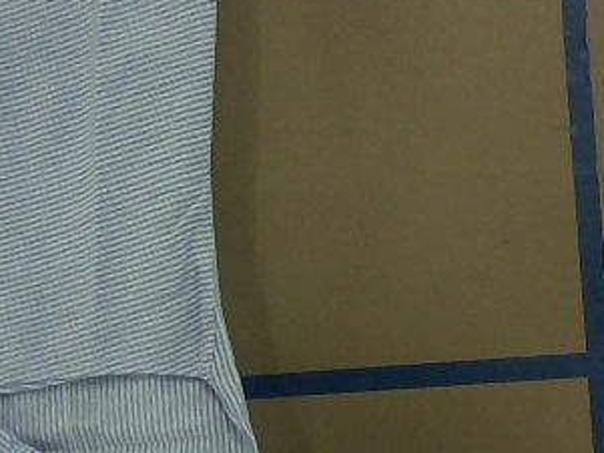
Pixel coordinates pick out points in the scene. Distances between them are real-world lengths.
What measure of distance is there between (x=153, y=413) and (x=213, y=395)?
0.085 ft

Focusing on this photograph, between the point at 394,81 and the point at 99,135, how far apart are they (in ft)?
0.401

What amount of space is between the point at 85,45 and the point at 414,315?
0.174 m

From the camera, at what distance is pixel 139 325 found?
0.377 metres

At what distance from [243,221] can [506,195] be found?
0.108 m

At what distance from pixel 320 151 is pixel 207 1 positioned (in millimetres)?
75

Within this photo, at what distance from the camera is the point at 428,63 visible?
37.6 centimetres

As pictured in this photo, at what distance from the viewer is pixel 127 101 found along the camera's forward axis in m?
0.379

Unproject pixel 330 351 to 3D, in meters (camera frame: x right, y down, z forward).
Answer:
(0.012, 0.051, 0.378)

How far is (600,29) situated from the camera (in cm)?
36.9

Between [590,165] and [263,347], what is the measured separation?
0.152m

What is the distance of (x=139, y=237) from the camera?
377 millimetres

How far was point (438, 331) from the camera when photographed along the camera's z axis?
1.228 feet

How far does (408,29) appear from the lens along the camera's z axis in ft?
1.236

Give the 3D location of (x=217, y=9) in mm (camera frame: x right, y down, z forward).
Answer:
(-35, -90, 384)

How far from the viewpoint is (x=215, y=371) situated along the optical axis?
1.217 ft

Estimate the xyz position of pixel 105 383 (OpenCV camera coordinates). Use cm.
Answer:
(-8.0, 6.4, 38.2)

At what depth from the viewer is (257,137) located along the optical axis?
382 millimetres
